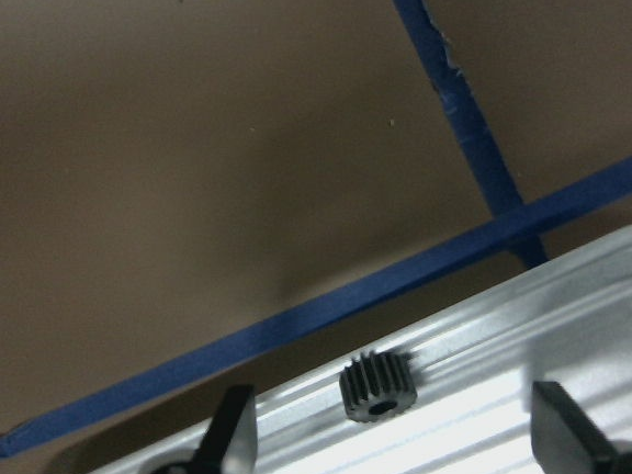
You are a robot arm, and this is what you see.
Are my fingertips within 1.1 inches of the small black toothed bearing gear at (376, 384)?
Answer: yes
